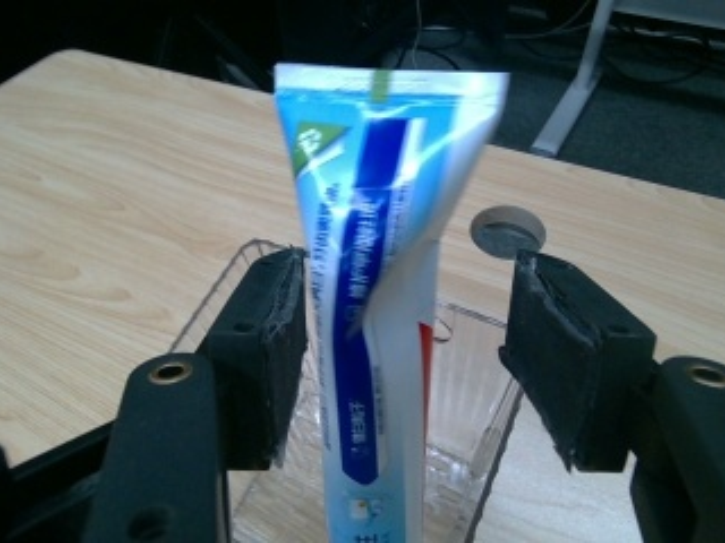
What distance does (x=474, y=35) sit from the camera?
1.707 meters

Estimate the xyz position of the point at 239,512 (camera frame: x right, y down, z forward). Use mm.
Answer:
(-58, 114, 233)

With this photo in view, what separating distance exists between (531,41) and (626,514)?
1.748m

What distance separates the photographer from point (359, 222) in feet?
0.250

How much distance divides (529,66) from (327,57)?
645 millimetres

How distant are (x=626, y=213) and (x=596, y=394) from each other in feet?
0.973

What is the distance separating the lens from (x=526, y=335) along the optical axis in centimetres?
9.4

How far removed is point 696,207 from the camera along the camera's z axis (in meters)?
0.326

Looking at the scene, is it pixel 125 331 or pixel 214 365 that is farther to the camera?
pixel 125 331

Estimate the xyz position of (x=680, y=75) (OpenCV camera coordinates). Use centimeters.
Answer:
(96.3, -59.3, 146.5)

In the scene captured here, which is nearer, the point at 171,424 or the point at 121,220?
the point at 171,424

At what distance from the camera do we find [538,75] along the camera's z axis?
5.008ft

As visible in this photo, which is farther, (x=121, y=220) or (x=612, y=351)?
(x=121, y=220)

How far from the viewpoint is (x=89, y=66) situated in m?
0.529

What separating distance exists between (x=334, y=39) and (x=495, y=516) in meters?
1.519

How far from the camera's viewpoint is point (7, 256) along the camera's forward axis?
360mm

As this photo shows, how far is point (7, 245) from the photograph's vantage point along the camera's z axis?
0.367 m
